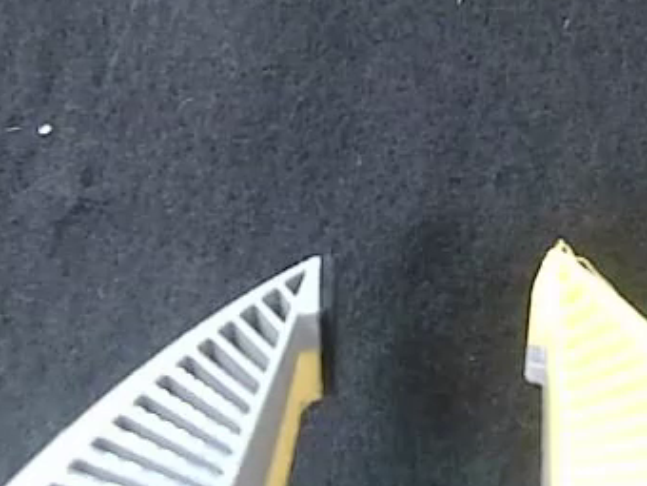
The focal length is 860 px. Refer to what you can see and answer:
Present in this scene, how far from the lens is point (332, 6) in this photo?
5.74 inches

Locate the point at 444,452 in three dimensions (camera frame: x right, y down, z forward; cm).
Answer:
(1.9, 3.3, 14.1)

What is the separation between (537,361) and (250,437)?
37 mm

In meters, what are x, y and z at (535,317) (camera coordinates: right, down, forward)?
(0.028, 0.010, 0.114)

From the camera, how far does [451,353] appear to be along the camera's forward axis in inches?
5.53

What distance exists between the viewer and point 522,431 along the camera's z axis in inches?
5.41

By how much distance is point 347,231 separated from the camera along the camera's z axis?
5.71 inches

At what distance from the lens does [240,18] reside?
15.0 centimetres

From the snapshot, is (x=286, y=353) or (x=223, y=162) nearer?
(x=286, y=353)

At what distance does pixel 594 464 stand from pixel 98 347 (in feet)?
0.318

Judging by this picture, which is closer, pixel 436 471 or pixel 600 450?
pixel 600 450

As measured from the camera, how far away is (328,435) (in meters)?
0.146

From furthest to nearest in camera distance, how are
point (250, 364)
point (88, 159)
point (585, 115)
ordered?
point (88, 159) → point (585, 115) → point (250, 364)

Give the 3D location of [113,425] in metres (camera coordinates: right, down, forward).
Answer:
(-0.023, 0.020, 0.102)

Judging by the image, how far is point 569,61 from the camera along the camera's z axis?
135 millimetres

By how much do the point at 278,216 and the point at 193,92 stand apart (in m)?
0.027

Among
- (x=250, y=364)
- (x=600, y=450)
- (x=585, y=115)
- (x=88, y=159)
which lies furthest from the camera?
(x=88, y=159)

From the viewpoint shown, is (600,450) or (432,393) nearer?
(600,450)

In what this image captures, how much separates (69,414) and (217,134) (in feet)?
0.183

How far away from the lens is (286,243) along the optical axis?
0.148 metres

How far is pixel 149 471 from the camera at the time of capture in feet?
0.309

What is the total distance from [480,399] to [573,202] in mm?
34
